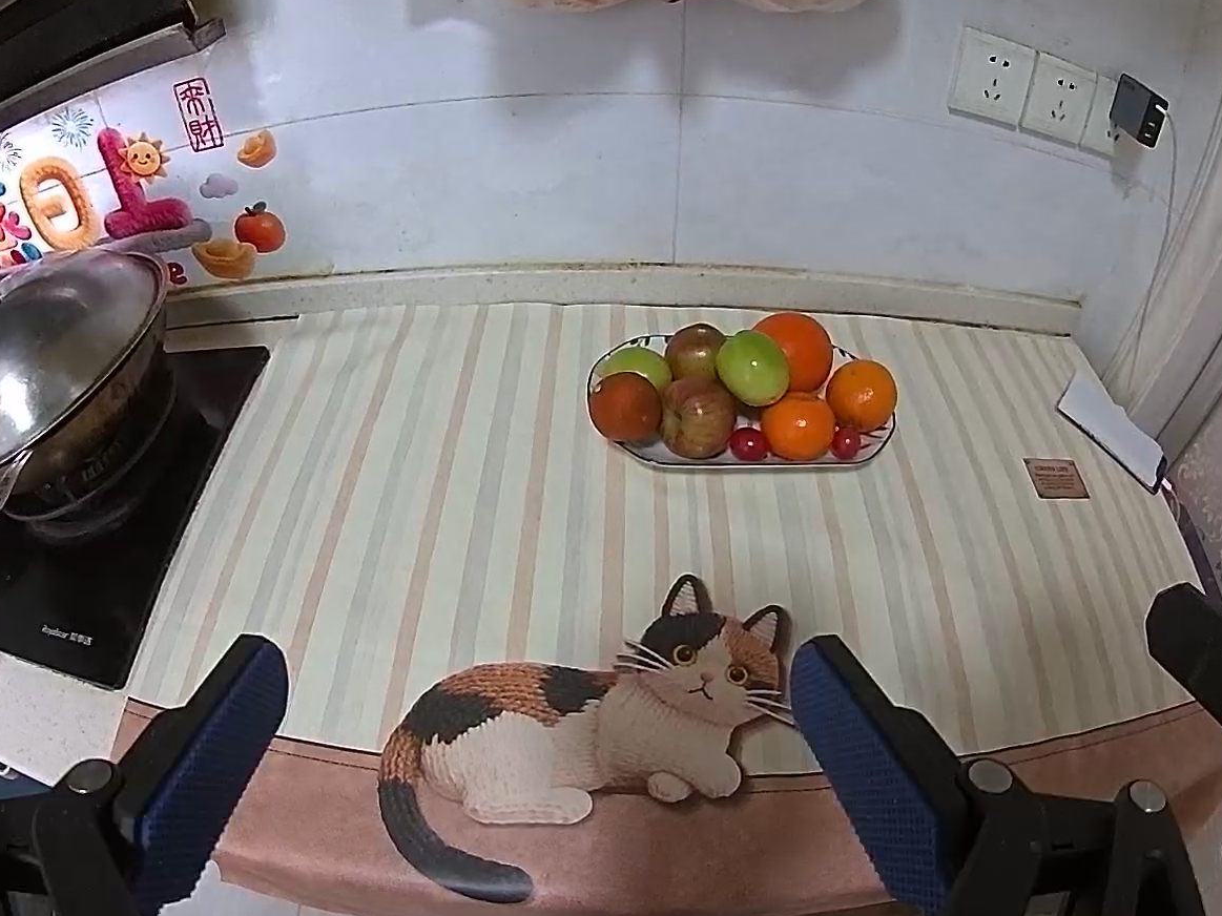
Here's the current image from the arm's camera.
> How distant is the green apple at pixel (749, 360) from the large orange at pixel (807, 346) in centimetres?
around 7.3 centimetres
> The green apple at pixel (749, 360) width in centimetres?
around 6.2 centimetres
